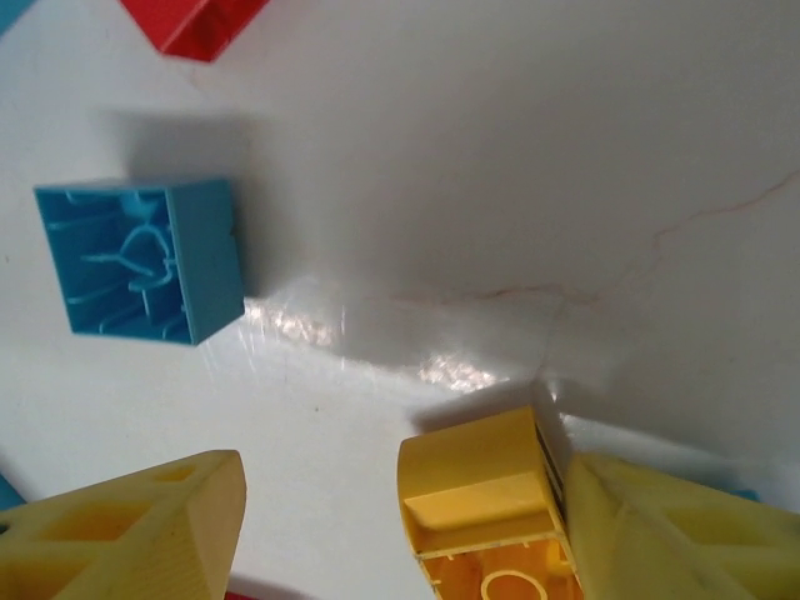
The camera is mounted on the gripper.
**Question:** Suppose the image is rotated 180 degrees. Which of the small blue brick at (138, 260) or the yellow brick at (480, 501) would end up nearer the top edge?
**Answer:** the yellow brick

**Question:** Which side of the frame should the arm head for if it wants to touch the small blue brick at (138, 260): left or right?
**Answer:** left

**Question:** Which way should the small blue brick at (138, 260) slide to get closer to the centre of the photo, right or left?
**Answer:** right

